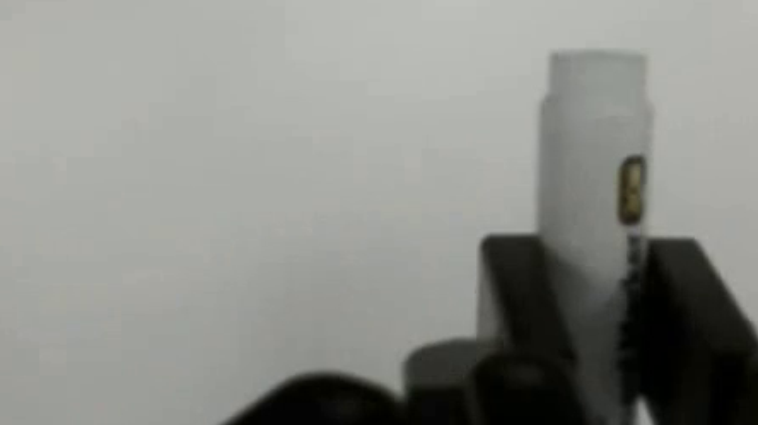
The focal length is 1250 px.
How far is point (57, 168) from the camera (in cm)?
32.7
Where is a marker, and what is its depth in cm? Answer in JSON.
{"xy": [598, 116], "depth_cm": 15.8}
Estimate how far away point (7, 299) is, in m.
0.326
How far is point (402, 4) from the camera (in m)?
0.333
